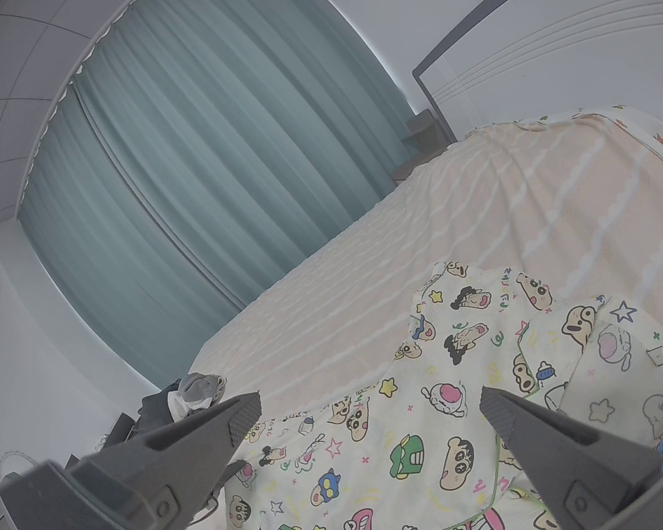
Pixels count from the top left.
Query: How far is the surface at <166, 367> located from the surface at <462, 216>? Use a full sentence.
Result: The actual distance between the surface at <166, 367> and the surface at <462, 216> is close to 265.2 cm.
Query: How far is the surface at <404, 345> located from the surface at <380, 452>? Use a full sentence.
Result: The actual distance between the surface at <404, 345> and the surface at <380, 452> is close to 14.8 cm.
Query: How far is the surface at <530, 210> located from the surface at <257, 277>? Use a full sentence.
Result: The actual distance between the surface at <530, 210> and the surface at <257, 277> is close to 158.7 cm.
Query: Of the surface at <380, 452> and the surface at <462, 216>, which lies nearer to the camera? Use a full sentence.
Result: Out of the surface at <380, 452> and the surface at <462, 216>, closest to the camera is the surface at <380, 452>.
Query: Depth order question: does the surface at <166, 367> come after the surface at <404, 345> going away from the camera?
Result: Yes.
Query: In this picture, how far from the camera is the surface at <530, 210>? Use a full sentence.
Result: The distance from the camera to the surface at <530, 210> is 26.9 cm.
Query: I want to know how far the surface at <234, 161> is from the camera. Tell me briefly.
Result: The surface at <234, 161> is at a depth of 135.5 cm.
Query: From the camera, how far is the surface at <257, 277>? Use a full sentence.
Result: The camera sees the surface at <257, 277> at a depth of 162.0 cm.
